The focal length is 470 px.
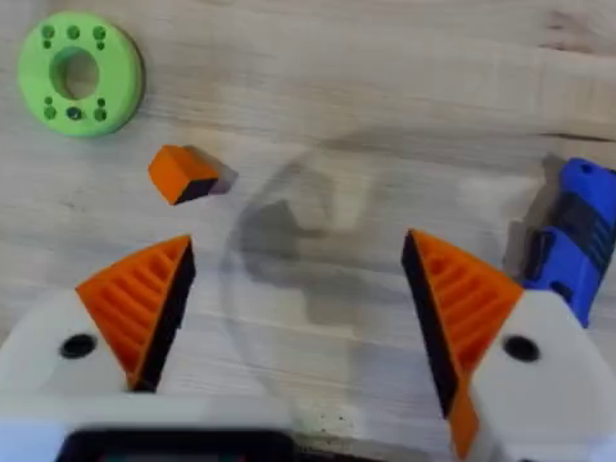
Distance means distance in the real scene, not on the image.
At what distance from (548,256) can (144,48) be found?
1.077 feet

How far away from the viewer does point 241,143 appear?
356mm

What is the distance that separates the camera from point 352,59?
347 mm

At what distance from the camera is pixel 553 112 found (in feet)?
1.15

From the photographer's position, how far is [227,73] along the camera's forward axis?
1.145 feet

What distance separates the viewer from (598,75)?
0.35 meters

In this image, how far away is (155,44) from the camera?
1.138 ft

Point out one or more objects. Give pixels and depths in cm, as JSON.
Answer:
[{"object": "blue screwdriver", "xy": [581, 231], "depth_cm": 32.5}]

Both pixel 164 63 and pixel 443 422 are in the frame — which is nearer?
pixel 164 63

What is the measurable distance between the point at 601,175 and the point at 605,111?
2.34 inches

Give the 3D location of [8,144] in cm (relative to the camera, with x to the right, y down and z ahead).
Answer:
(-23.7, -6.9, 35.9)

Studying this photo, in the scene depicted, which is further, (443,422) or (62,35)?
(443,422)

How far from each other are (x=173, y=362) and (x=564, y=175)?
1.070ft

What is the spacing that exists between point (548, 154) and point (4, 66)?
41.8 centimetres

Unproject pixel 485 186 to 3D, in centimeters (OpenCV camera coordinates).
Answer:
(13.2, -3.3, 35.8)

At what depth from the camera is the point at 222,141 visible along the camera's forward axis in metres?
0.36

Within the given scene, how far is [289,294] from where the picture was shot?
37.1cm
